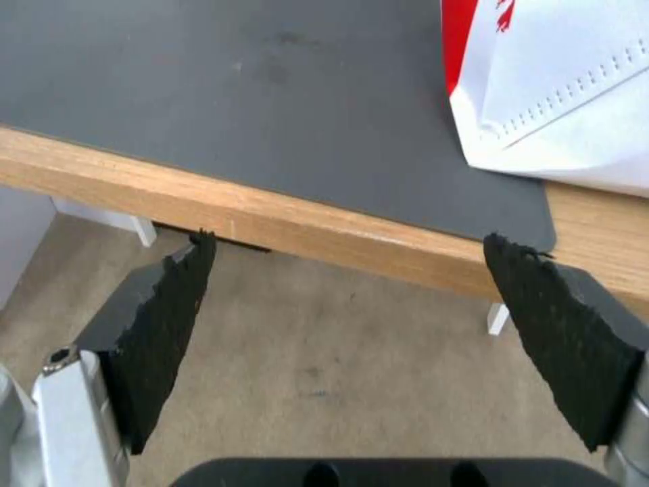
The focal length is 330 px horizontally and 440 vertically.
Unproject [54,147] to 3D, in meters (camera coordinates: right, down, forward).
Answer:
(-0.201, -0.055, 0.243)

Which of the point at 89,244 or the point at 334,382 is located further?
the point at 89,244

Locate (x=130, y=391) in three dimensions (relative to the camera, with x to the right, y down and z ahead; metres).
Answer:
(-0.045, 0.024, 0.075)

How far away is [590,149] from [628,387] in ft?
0.542

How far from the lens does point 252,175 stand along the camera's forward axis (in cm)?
22.9

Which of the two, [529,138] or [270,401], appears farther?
[270,401]

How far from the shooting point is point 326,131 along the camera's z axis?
10.22 inches

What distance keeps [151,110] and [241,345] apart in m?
0.818

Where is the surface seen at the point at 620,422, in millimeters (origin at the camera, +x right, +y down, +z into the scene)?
(69, 31, 79)

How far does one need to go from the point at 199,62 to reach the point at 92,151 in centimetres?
12.7

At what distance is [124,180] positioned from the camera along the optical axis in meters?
0.228

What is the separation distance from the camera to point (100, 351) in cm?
7.2

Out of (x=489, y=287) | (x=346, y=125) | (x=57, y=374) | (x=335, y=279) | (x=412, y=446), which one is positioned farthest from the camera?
(x=335, y=279)

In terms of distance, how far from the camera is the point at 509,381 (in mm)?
964

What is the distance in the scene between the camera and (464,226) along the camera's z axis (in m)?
0.203

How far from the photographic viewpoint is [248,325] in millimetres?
1060

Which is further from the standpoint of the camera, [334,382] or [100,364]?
[334,382]

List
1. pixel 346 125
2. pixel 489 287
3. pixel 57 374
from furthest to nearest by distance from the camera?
1. pixel 346 125
2. pixel 489 287
3. pixel 57 374

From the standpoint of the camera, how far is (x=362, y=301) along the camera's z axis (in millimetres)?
1111

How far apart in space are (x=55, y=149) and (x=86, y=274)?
1130 millimetres

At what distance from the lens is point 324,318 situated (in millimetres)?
1075

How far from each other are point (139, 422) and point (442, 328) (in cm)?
107.6
